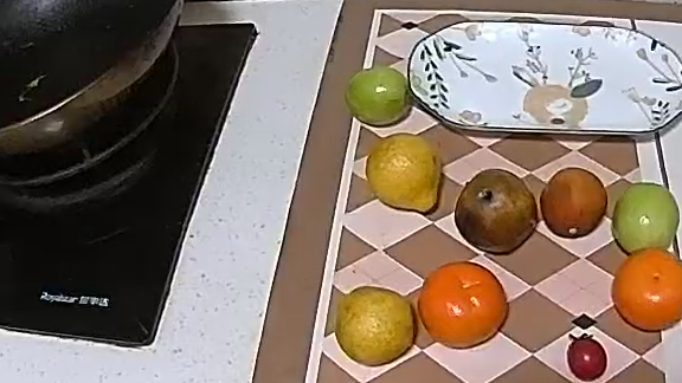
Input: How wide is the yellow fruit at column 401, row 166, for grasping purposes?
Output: approximately 61 millimeters
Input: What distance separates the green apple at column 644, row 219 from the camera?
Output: approximately 558 millimeters
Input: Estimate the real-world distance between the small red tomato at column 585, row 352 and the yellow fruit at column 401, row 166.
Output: approximately 208 millimeters
